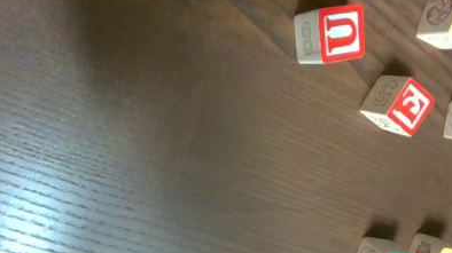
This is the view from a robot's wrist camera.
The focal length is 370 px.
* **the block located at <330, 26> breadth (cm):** 4.0
